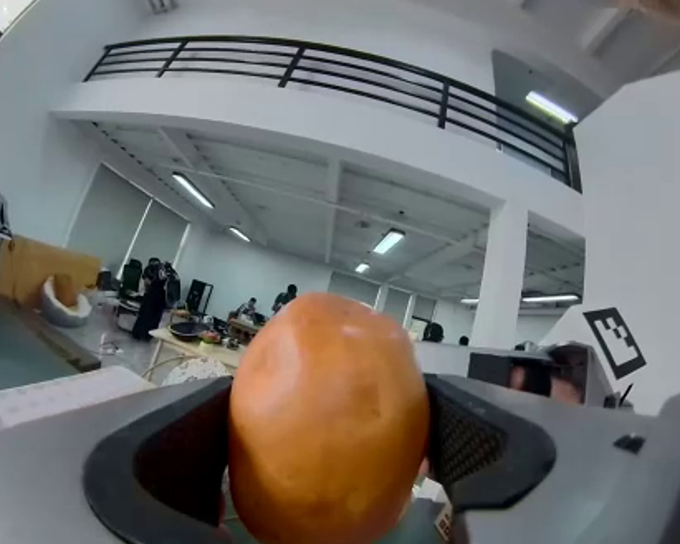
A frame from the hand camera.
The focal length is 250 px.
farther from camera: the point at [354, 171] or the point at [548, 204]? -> the point at [354, 171]
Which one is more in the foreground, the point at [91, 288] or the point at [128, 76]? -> the point at [128, 76]
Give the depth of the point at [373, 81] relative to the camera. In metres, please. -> roughly 1.9 meters
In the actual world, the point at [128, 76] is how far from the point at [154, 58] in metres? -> roughly 0.4 meters
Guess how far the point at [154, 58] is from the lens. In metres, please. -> roughly 1.8 meters
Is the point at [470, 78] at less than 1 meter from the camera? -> no
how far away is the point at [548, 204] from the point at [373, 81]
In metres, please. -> roughly 1.8 meters
